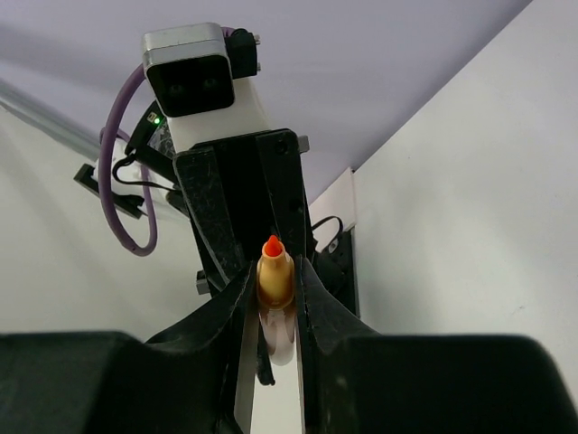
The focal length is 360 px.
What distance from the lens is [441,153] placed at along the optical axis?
514 millimetres

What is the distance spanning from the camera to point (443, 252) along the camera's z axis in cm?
41.0

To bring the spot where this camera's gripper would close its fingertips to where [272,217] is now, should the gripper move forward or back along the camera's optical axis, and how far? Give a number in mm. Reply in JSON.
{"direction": "forward", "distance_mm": 52}

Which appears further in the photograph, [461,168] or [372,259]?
[372,259]

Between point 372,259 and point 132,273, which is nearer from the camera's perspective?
point 372,259

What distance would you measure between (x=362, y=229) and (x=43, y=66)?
2.252 ft

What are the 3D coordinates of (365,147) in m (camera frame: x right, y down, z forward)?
(0.148, -0.142, 0.708)

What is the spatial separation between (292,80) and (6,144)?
2.242 ft

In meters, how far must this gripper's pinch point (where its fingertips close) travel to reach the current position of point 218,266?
0.059

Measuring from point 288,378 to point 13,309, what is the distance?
0.779m

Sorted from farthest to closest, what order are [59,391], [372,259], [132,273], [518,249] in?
[132,273] → [372,259] → [518,249] → [59,391]

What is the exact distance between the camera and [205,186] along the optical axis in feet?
0.641

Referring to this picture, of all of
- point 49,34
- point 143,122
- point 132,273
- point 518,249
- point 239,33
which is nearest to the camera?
point 239,33

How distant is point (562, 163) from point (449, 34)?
12.94 inches

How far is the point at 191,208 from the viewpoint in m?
0.195

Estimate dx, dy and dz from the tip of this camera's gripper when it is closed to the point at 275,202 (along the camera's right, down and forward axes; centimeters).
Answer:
(-0.4, -2.8, 5.1)

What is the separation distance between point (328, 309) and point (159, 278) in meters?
0.934

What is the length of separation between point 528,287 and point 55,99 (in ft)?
2.859

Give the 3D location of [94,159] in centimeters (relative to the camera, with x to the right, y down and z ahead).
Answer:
(-44.2, -13.5, 79.6)

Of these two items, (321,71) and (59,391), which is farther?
(321,71)

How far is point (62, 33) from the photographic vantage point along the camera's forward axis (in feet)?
2.109

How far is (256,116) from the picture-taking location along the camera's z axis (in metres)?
0.215

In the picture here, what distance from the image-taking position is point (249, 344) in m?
0.097

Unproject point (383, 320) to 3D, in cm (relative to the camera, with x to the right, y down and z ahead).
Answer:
(11.3, 12.3, 43.6)

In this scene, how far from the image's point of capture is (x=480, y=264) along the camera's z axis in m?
0.360

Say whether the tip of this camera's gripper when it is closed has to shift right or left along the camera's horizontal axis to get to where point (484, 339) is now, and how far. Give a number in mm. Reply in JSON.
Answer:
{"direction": "right", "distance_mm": 24}

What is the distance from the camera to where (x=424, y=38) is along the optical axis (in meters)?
0.570
